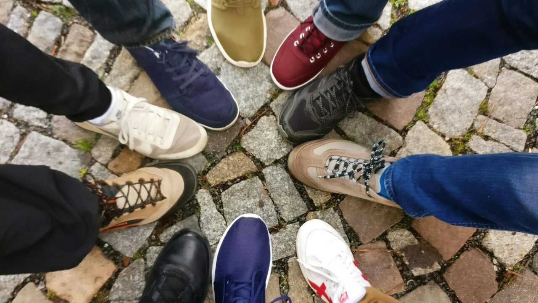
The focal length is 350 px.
Euclidean the granite paving stone at (49, 155)–the maroon red sneaker at (302, 56) ... 22.6in.
3D distance between the black and grey hiking shoe at (325, 103) and the cream suede sneaker at (151, 128) ... 14.4in.
the point at (419, 19) ↔ the navy blue sneaker at (187, 83) distance ... 17.5in.
